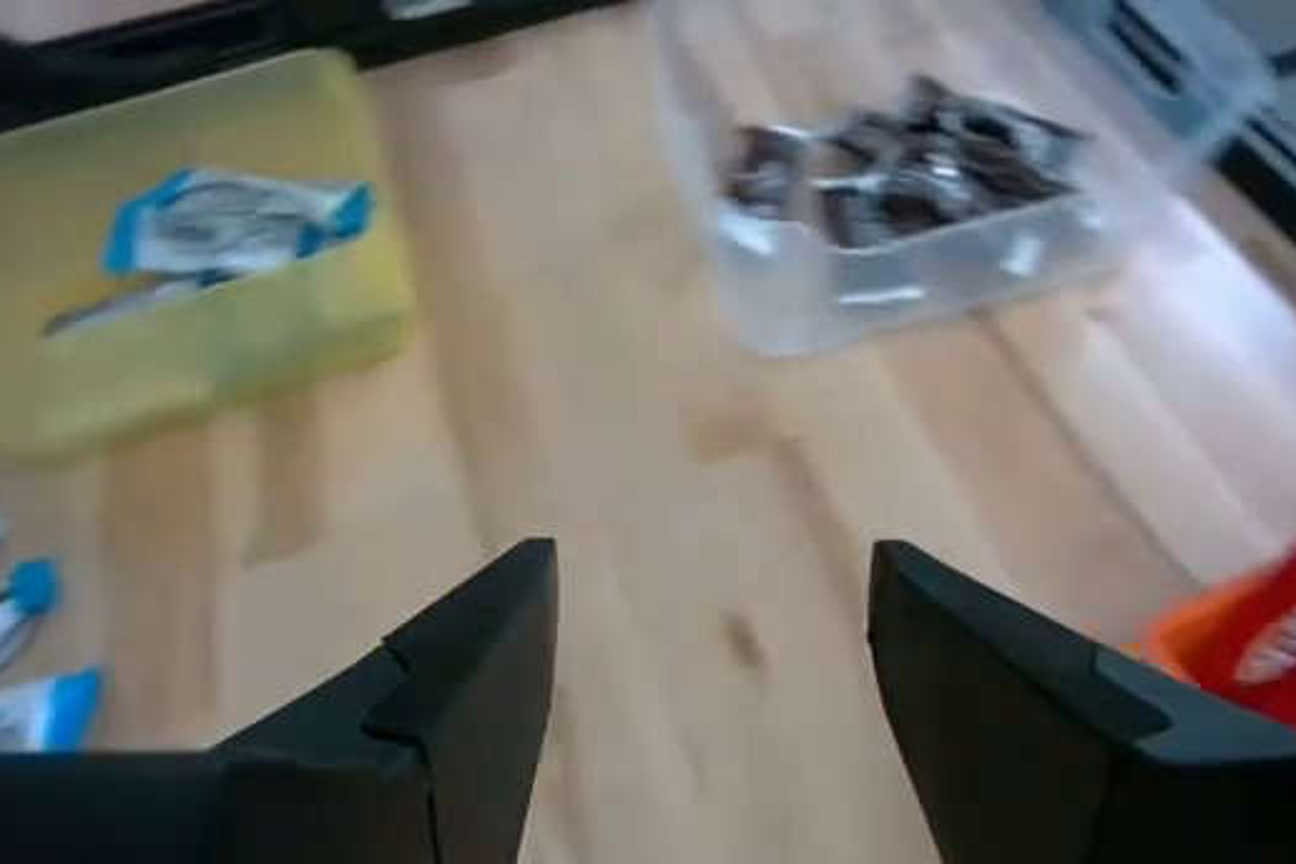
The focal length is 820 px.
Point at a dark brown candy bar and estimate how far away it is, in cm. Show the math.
Position in the image: (767, 174)
Edges: (736, 162), (798, 183)
Apparent size = sqrt((798 - 736)**2 + (183 - 162)**2) = 65 px
Actual size ~ 2.9 cm
Distance = focal length * actual size / apparent size = 820 * 2.9 / 65 = 36.6 cm
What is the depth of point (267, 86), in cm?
35.4
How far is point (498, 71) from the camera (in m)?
0.44
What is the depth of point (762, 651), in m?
0.27
